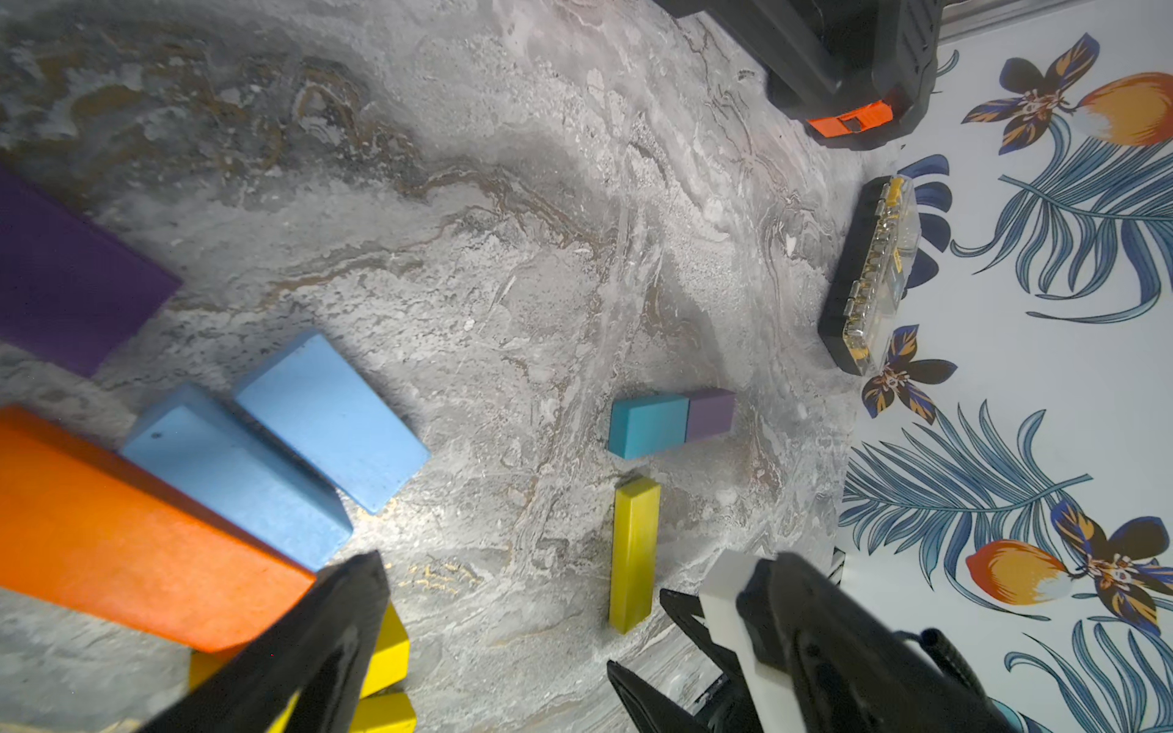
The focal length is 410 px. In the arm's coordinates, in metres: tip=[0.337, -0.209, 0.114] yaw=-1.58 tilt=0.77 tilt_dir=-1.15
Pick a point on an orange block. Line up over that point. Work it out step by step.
Orange block: at (112, 548)
Going straight down, the gripper lands at: (430, 456)
Error right in the picture ≈ -0.083 m
Error up in the picture ≈ -0.001 m
Picture right, in the arm's axes = (cos(yaw), sin(yaw)) = (cos(-1.58), sin(-1.58)) = (-0.009, -1.000)
Picture up, in the arm's axes = (-sin(yaw), cos(yaw)) = (1.000, -0.009)
Move = error right × picture right + error up × picture up = -0.083 × (-0.009, -1.000) + (-0.001) × (1.000, -0.009) = (0.000, 0.083) m
New position = tip + move = (0.337, -0.209) + (0.000, 0.083) = (0.337, -0.126) m
Length of the move = √(0.000² + 0.083²) = 0.083 m
Lined up to begin with (within 0.02 m)? 0.083 ≥ 0.02, so no
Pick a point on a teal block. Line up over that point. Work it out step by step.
Teal block: at (649, 421)
Going straight down, the gripper lands at: (430, 456)
Error right in the picture ≈ 0.132 m
Error up in the picture ≈ -0.018 m (as if seen from straight overhead; perspective puts the point's pixel above the landing spot)
Picture right, in the arm's axes = (cos(yaw), sin(yaw)) = (cos(-1.58), sin(-1.58)) = (-0.009, -1.000)
Picture up, in the arm's axes = (-sin(yaw), cos(yaw)) = (1.000, -0.009)
Move = error right × picture right + error up × picture up = 0.132 × (-0.009, -1.000) + (-0.018) × (1.000, -0.009) = (-0.019, -0.132) m
New position = tip + move = (0.337, -0.209) + (-0.019, -0.132) = (0.318, -0.341) m
Length of the move = √((-0.019)² + (-0.132)²) = 0.133 m
Lined up to begin with (within 0.02 m)? 0.133 ≥ 0.02, so no
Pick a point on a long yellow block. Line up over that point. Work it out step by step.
Long yellow block: at (637, 497)
Going straight down, the gripper lands at: (430, 456)
Error right in the picture ≈ 0.126 m
Error up in the picture ≈ -0.062 m
Picture right, in the arm's axes = (cos(yaw), sin(yaw)) = (cos(-1.58), sin(-1.58)) = (-0.009, -1.000)
Picture up, in the arm's axes = (-sin(yaw), cos(yaw)) = (1.000, -0.009)
Move = error right × picture right + error up × picture up = 0.126 × (-0.009, -1.000) + (-0.062) × (1.000, -0.009) = (-0.063, -0.125) m
New position = tip + move = (0.337, -0.209) + (-0.063, -0.125) = (0.274, -0.334) m
Length of the move = √((-0.063)² + (-0.125)²) = 0.140 m
Lined up to begin with (within 0.02 m)? 0.140 ≥ 0.02, so no
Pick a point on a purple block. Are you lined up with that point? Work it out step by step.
Purple block: at (710, 403)
Going straight down, the gripper lands at: (430, 456)
Error right in the picture ≈ 0.199 m
Error up in the picture ≈ -0.020 m (as if seen from straight overhead; perspective puts the point's pixel above the landing spot)
Picture right, in the arm's axes = (cos(yaw), sin(yaw)) = (cos(-1.58), sin(-1.58)) = (-0.009, -1.000)
Picture up, in the arm's axes = (-sin(yaw), cos(yaw)) = (1.000, -0.009)
Move = error right × picture right + error up × picture up = 0.199 × (-0.009, -1.000) + (-0.020) × (1.000, -0.009) = (-0.022, -0.199) m
New position = tip + move = (0.337, -0.209) + (-0.022, -0.199) = (0.315, -0.408) m
Length of the move = √((-0.022)² + (-0.199)²) = 0.200 m
Lined up (within 0.02 m)? 0.200 ≥ 0.02, so no
